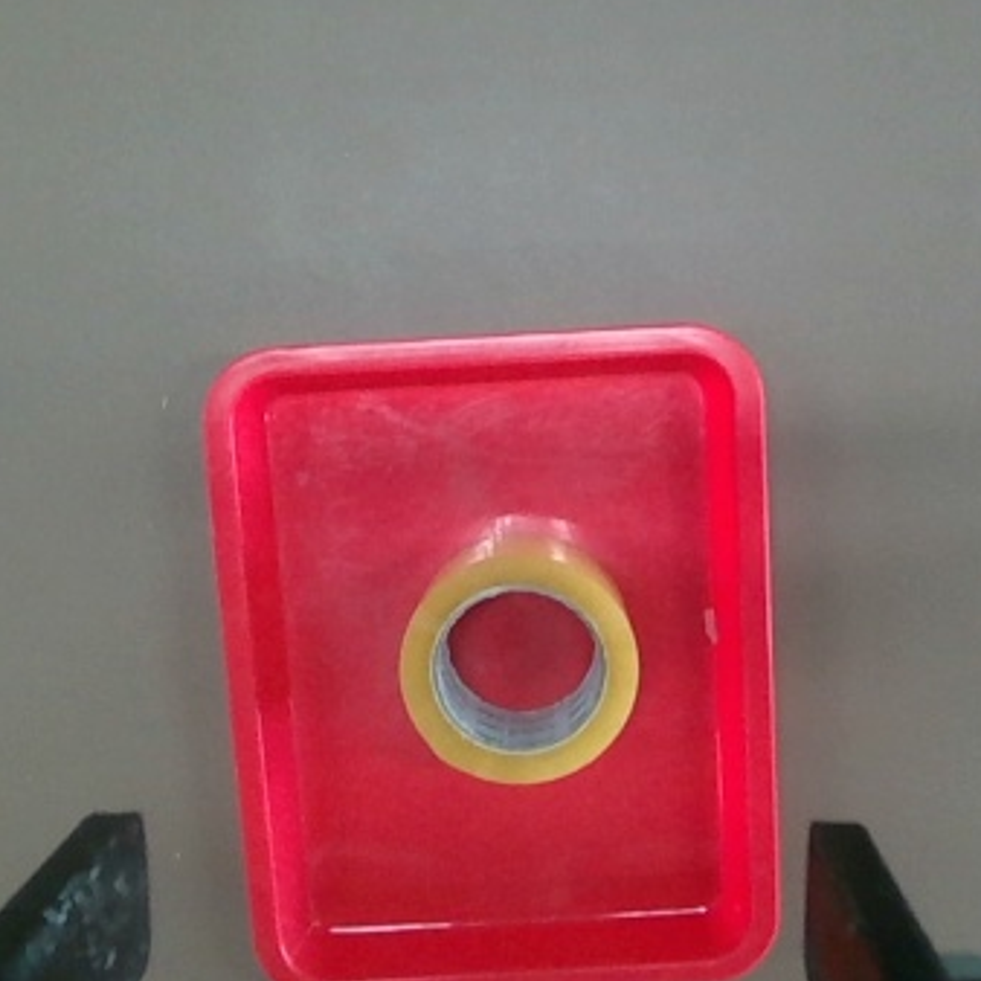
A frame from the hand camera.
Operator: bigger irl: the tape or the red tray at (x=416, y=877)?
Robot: The red tray.
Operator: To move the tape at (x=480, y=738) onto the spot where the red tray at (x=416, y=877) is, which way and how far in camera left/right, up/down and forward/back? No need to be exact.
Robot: Left by 4 centimeters, then down by 9 centimeters, then forward by 5 centimeters.
